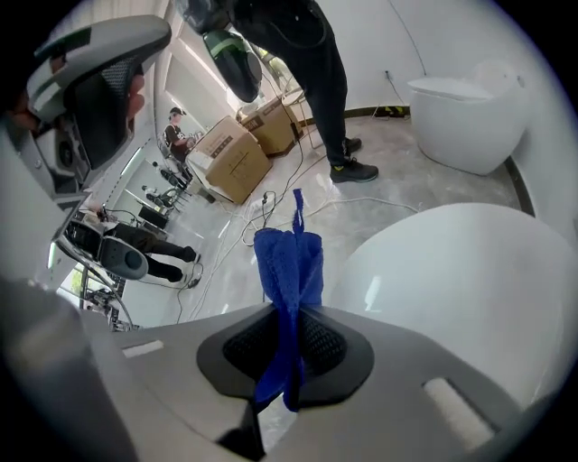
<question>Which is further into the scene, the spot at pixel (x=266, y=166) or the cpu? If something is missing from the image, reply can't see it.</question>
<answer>can't see it</answer>
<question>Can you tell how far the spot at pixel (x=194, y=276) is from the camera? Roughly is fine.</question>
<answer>1.16 m</answer>
